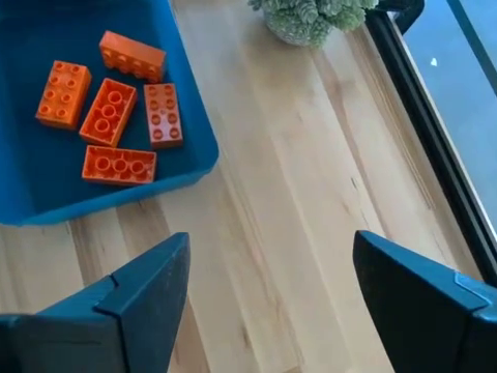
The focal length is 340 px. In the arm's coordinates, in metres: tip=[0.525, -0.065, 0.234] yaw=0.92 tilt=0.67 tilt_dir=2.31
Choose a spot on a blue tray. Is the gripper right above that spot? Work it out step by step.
Blue tray: at (20, 34)
Going straight down, the gripper lands at: (219, 275)
Error right in the image: about -0.223 m
Error up in the image: about 0.247 m
Image right, in the arm's axes = (cos(yaw), sin(yaw)) = (cos(0.92), sin(0.92)) = (0.606, 0.796)
Image up, in the arm's axes = (-sin(yaw), cos(yaw)) = (-0.796, 0.606)
Move = error right * image right + error up * image up = -0.223 * (0.606, 0.796) + 0.247 * (-0.796, 0.606) = (-0.332, -0.028) m
New position = tip + move = (0.525, -0.065) + (-0.332, -0.028) = (0.193, -0.093) m
Length of the move = sqrt((-0.332)^2 + (-0.028)^2) = 0.333 m
Lined up (within 0.02 m)? 0.333 >= 0.02, so no
